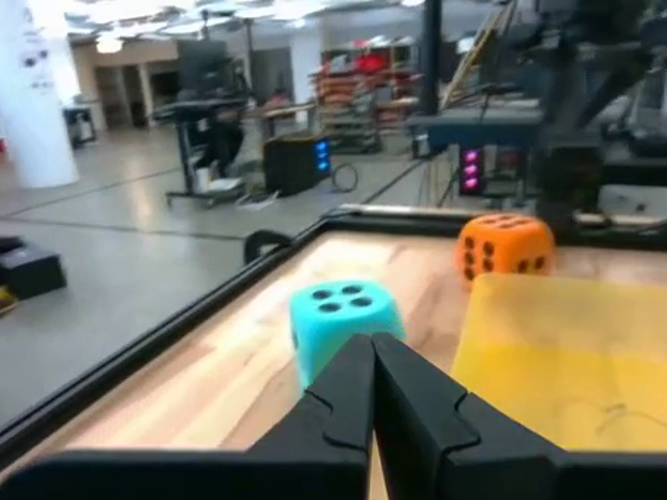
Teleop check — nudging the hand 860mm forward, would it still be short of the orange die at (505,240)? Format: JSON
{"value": false}

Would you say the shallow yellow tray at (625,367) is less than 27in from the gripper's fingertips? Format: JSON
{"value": true}

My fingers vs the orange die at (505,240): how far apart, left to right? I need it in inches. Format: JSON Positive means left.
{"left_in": -7}

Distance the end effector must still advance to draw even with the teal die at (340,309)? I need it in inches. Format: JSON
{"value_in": 9}

